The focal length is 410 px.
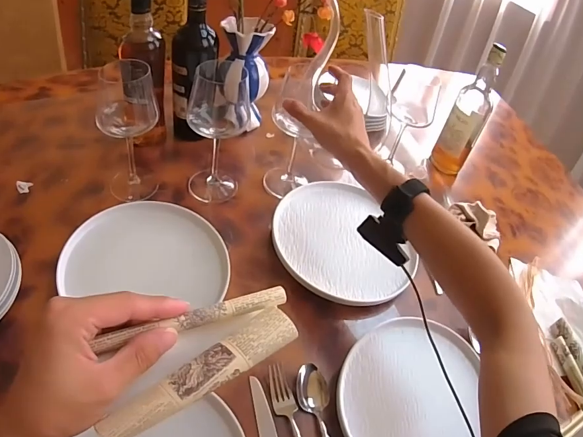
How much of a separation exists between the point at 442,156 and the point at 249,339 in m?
0.681

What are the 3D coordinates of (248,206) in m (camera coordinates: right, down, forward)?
(-0.069, -0.020, 0.660)

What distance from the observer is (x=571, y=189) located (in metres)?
0.964

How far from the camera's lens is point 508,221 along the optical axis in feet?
2.491

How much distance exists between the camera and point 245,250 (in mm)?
588

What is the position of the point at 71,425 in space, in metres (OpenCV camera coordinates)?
(-0.123, 0.119, 0.187)

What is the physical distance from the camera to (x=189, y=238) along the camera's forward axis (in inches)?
20.44

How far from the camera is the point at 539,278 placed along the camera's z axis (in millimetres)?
666

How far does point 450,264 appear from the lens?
38.7 centimetres

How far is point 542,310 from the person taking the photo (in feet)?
2.009

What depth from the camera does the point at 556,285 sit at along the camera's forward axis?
0.661m

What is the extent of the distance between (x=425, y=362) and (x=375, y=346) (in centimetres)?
7.8

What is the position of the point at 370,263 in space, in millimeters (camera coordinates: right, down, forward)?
(119, 65, 599)

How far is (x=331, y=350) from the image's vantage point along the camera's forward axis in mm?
498
